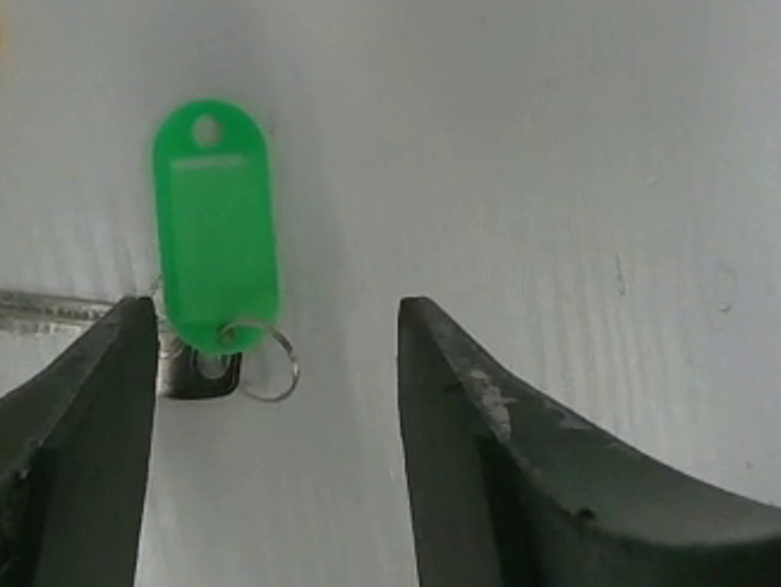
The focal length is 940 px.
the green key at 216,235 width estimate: 0.9 inches
